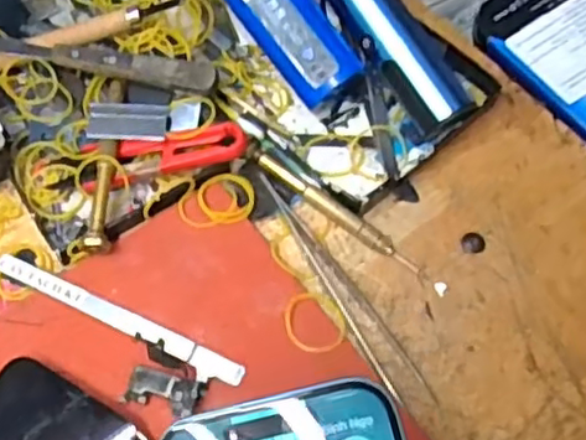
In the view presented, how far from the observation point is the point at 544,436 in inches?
13.49

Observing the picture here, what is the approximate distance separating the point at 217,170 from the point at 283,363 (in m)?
0.103

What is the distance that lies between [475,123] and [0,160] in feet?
0.799

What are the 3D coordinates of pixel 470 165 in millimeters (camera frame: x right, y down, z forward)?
(87, -27, 405)

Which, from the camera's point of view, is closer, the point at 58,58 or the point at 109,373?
the point at 109,373

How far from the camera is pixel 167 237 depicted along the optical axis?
378 mm

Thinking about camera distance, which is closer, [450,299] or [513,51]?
[450,299]

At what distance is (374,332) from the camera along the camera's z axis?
1.188 ft

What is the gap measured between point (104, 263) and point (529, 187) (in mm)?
209

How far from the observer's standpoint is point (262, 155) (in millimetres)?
398

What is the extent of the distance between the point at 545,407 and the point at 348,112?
17.1cm

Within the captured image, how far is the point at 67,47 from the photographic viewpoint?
0.394 metres

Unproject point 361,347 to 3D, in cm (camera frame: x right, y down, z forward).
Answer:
(3.0, 5.7, 35.7)

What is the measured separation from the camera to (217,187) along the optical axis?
1.278 feet

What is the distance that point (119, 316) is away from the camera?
0.356 metres

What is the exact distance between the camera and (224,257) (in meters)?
0.374

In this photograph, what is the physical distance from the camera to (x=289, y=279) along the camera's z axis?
37.1 centimetres

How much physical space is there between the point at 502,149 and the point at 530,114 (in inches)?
1.05

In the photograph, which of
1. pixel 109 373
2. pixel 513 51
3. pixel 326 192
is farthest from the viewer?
pixel 513 51

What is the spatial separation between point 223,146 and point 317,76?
0.057 meters

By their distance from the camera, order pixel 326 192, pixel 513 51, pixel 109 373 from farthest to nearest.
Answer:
pixel 513 51 → pixel 326 192 → pixel 109 373

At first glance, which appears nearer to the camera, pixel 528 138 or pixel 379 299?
pixel 379 299

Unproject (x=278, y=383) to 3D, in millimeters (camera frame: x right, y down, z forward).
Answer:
(-7, 71, 347)
